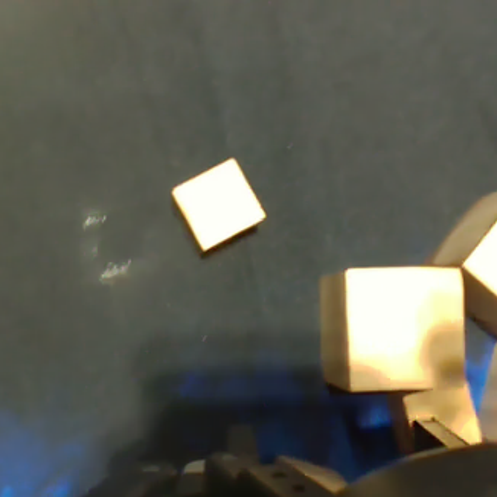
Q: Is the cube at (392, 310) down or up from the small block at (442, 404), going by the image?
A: Up
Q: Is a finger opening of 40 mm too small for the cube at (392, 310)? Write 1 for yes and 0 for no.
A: 1
